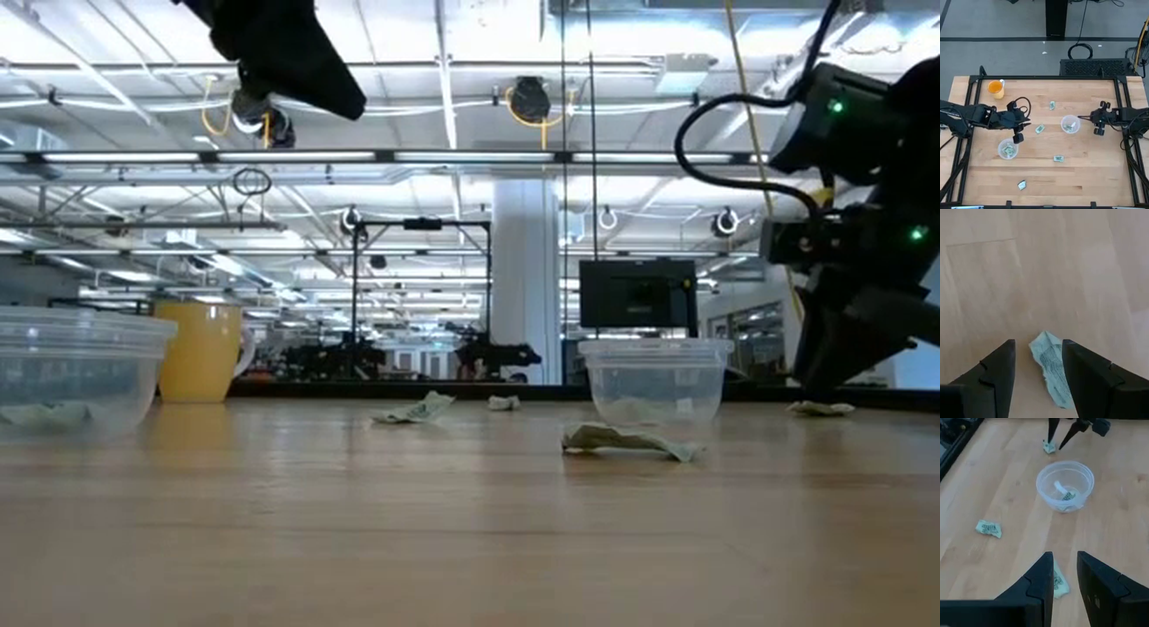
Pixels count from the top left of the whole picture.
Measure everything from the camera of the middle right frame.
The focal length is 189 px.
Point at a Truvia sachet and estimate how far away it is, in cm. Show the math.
Position in the image: (1049, 367)
Edges: (1043, 332), (1057, 406)
Size in pixels = √((1057 − 1043)² + (406 − 332)²) = 75 px
Real size ≈ 5.4 cm
Distance from the camera = focal length × real size ÷ size in pixels = 189 × 5.4 ÷ 75 = 13.6 cm
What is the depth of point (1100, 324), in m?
0.154
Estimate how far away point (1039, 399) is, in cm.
13.0
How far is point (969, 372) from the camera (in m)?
0.066
